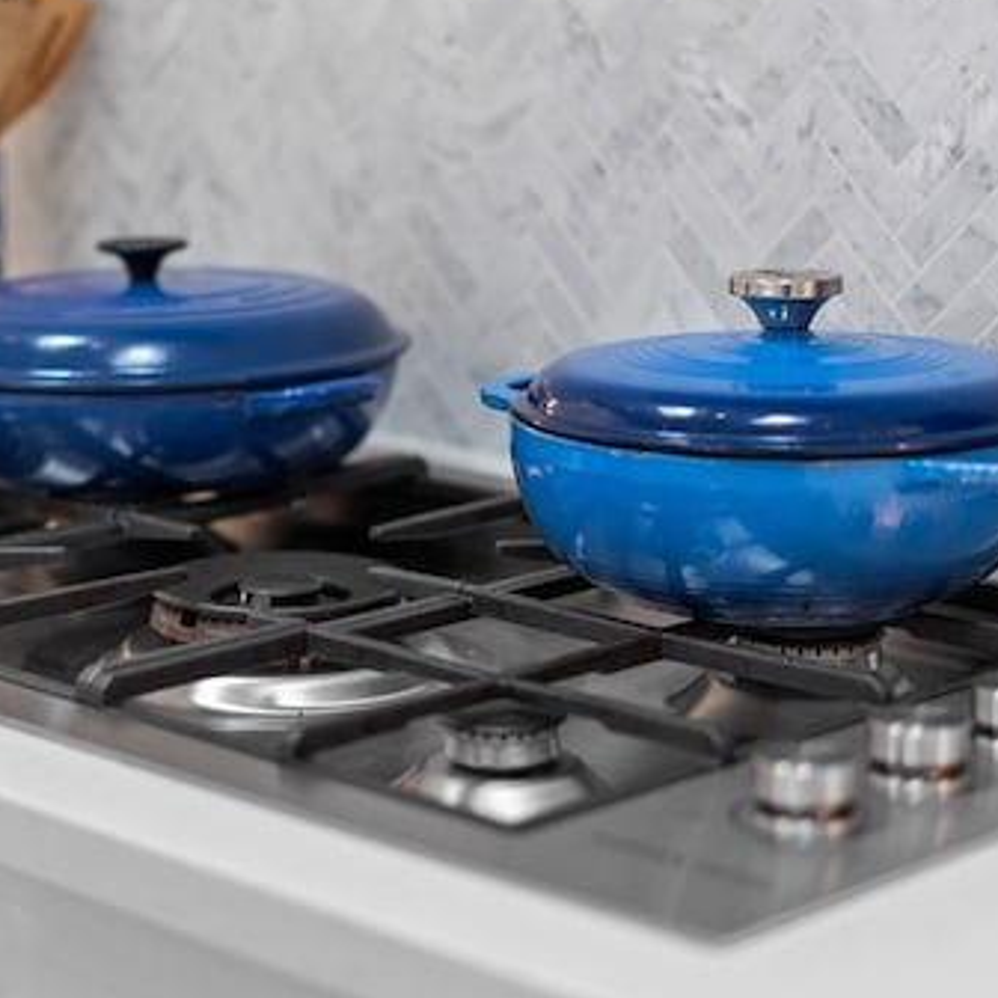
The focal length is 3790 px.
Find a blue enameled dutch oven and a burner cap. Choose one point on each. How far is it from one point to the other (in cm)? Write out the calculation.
Blue enameled dutch oven: pixel (785, 461), depth ≈ 177.2 cm
Burner cap: pixel (265, 592), depth ≈ 194.7 cm
Offset across the image ≈ 25.3 cm
Depth offset = 194.7 − 177.2 = 17.5 cm
Total distance = √(offset across the image² + depth offset²) = √(25.3² + 17.5²) = 30.8 cm
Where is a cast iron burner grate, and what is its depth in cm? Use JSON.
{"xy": [292, 613], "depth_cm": 193.3}
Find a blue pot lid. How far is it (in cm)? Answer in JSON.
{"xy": [791, 390], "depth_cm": 178.8}
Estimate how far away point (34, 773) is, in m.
1.70
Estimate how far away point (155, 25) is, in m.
2.62
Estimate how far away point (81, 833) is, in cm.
164.4
